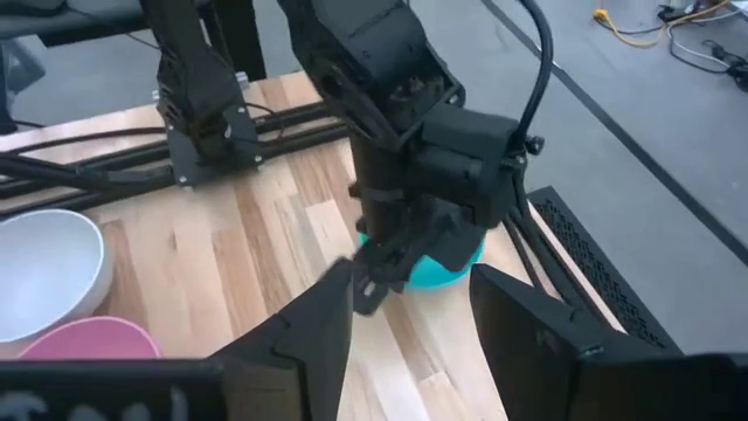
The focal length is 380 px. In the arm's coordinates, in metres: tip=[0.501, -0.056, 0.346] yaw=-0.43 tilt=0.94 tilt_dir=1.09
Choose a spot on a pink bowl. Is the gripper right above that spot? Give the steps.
Pink bowl: at (97, 338)
Where the gripper would land: (359, 410)
Error right in the image: about -0.270 m
Error up in the image: about 0.056 m
Image right, in the arm's axes = (cos(yaw), sin(yaw)) = (cos(-0.43), sin(-0.43)) = (0.909, -0.417)
Image up, in the arm's axes = (-sin(yaw), cos(yaw)) = (0.417, 0.909)
Move = error right * image right + error up * image up = -0.270 * (0.909, -0.417) + 0.056 * (0.417, 0.909) = (-0.222, 0.163) m
Target = tip + move = (0.501, -0.056) + (-0.222, 0.163) = (0.279, 0.107) m
Distance to move = sqrt((-0.222)^2 + 0.163^2) = 0.275 m
Lined up (within 0.02 m)? 0.275 >= 0.02, so no
